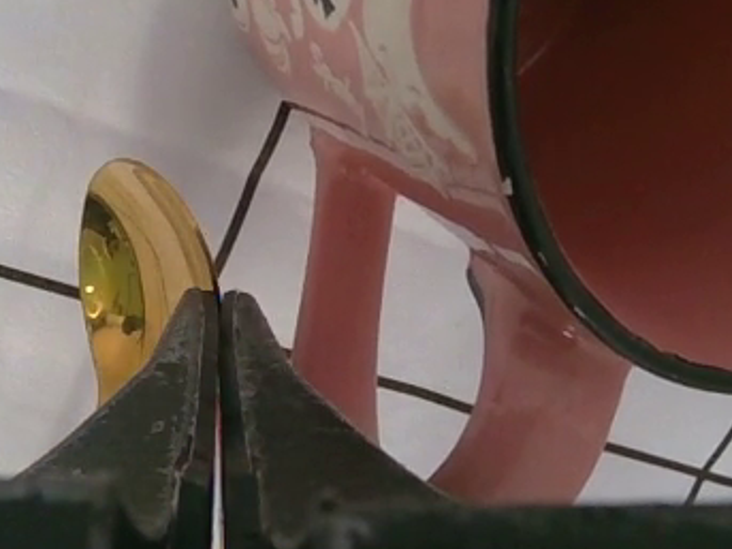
Question: Which has the larger depth value, pixel (404, 131) or pixel (327, 366)? Answer in JSON.
Answer: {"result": "pixel (327, 366)"}

Question: Can you tell how far pixel (135, 257) is from the camera, in inches? Answer in JSON.
Answer: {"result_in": 6}

Question: Please determine how far apart pixel (462, 404) and pixel (135, 257) are. Use inches. Answer in JSON.
Answer: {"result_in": 5}

Question: hey which is further back, pixel (707, 462) or pixel (462, 404)
Answer in JSON.
Answer: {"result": "pixel (707, 462)"}

Question: What's the range from the camera to pixel (88, 152), in inches? Answer in JSON.
Answer: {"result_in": 7}

Question: Depth of pixel (585, 30) from the viewer, in inches? Answer in JSON.
Answer: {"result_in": 8}

